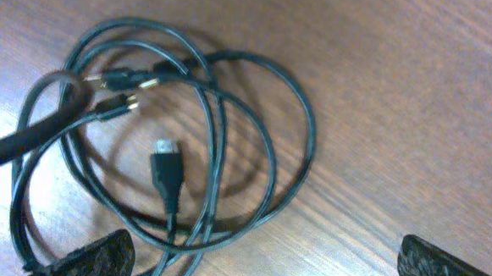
distance from fingertips to the plug at (166,158):
0.121 m
